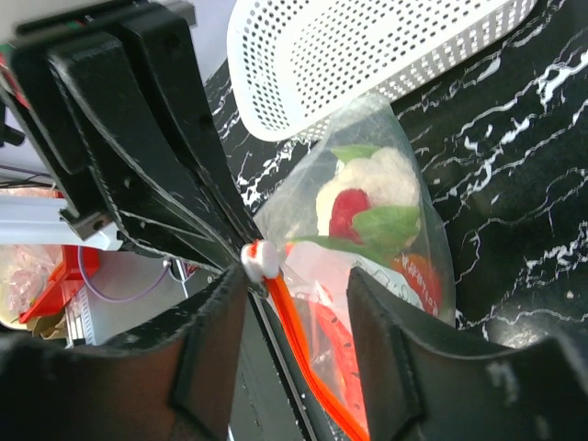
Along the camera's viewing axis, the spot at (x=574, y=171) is 30.9 cm out.
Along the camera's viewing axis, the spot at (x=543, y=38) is 33.5 cm out.
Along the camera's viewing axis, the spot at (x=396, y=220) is 25.4 cm out.
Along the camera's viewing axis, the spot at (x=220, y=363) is 10.2 cm out.
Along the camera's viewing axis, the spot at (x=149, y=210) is 16.9 cm out.
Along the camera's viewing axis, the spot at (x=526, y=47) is 34.2 cm out.
